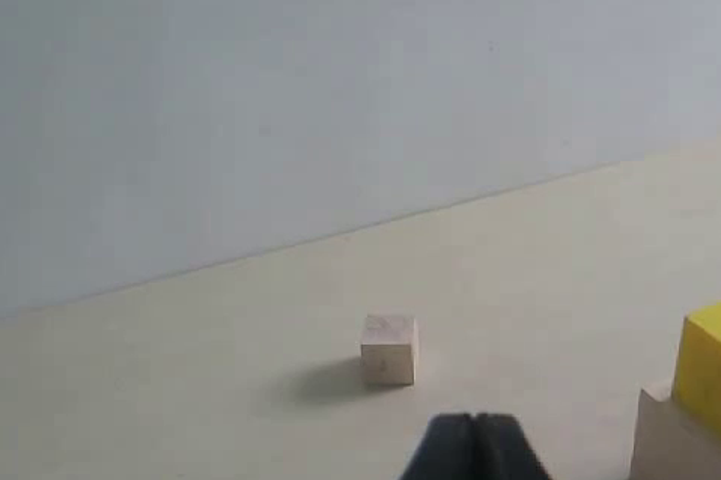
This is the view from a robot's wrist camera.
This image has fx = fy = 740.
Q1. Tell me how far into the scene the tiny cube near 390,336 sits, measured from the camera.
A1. Approximately 560 millimetres.

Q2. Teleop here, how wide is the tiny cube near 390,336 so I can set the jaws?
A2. Approximately 42 millimetres.

